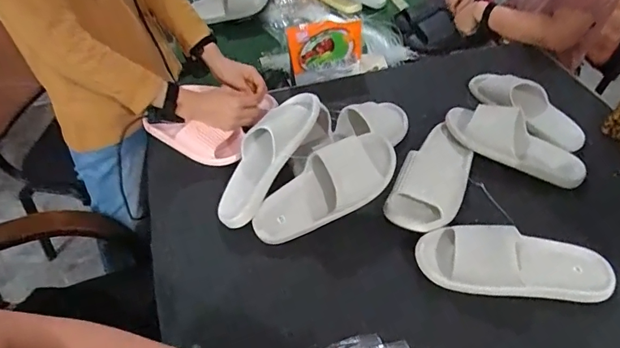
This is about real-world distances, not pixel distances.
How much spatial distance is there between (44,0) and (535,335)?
90.0 cm

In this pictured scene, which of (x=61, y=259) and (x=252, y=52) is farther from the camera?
(x=61, y=259)

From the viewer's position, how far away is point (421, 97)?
3.825ft

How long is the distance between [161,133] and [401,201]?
49.8 cm

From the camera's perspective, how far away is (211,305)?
27.59 inches

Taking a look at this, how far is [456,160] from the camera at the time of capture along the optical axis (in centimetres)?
83.9

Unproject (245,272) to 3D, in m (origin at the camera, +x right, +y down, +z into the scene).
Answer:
(-0.105, 0.160, 0.724)

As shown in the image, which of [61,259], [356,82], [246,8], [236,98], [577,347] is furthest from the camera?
[61,259]

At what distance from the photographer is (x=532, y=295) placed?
2.170ft

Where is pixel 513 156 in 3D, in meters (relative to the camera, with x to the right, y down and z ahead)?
(0.382, -0.033, 0.839)

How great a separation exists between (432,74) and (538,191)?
46.3cm

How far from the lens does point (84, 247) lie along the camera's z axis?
1.652 m

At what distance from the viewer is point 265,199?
75.4 cm

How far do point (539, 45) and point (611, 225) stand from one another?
64.1cm

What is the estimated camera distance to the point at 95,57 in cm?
76.3

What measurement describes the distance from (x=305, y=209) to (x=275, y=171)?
0.086 meters

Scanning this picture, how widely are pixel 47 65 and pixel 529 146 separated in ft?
2.919

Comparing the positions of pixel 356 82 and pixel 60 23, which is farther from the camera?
pixel 356 82

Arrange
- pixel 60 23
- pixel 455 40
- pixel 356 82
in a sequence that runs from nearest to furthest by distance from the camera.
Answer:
pixel 60 23
pixel 356 82
pixel 455 40

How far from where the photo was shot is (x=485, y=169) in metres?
0.834

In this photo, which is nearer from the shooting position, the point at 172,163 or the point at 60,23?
the point at 60,23

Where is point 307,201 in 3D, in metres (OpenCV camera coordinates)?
(-0.004, 0.046, 0.741)

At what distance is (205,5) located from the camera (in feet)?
4.668
